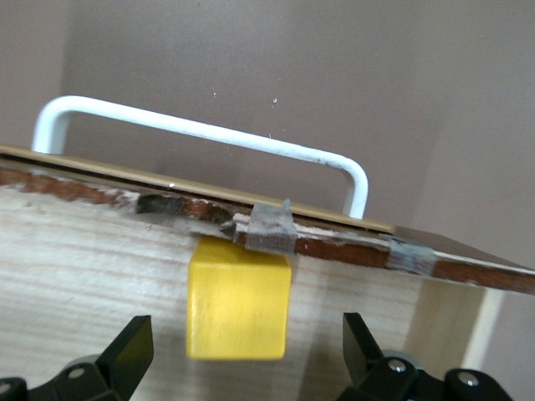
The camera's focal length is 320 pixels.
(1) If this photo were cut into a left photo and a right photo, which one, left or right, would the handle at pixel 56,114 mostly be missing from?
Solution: right
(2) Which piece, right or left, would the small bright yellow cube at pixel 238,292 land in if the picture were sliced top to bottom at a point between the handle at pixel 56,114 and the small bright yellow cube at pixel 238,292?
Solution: right
